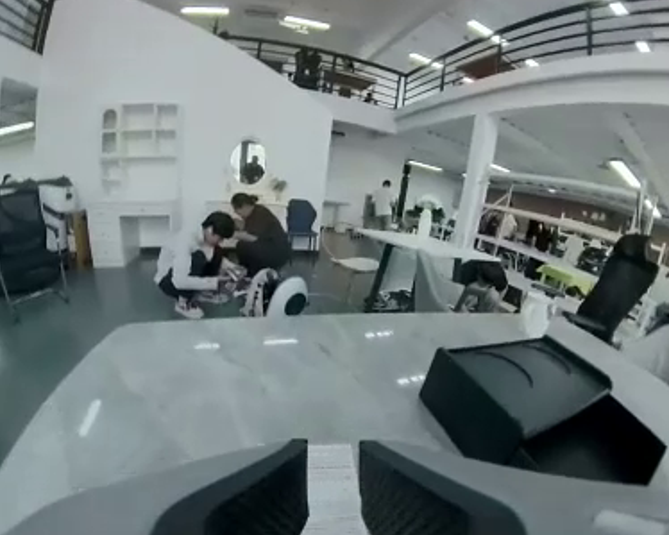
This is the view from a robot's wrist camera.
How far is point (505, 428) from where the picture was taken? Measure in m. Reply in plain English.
The scene depth at point (505, 428) is 0.194 metres.

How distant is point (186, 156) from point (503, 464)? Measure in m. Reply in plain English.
From point (503, 464) to point (186, 156) it is 3.798 metres.

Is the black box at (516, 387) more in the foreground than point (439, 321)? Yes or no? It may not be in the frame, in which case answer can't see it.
Yes

